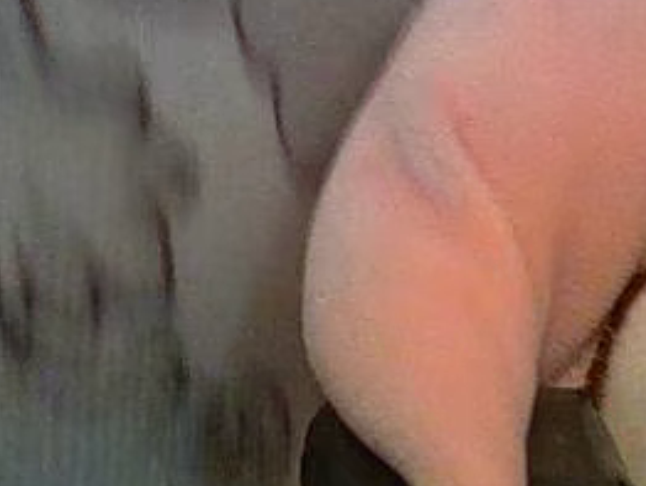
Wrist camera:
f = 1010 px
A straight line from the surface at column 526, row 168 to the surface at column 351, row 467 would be 3.5 cm long.
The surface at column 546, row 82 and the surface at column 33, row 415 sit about 5.4 cm from each other.
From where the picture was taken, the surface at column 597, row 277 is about 9.2 cm away.
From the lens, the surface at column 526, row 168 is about 9.0 cm away.
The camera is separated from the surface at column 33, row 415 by 8.7 cm.
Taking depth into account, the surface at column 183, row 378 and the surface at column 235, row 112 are 2.9 cm apart.
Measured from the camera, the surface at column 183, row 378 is 9.6 cm away.
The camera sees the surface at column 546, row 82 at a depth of 9.3 cm.
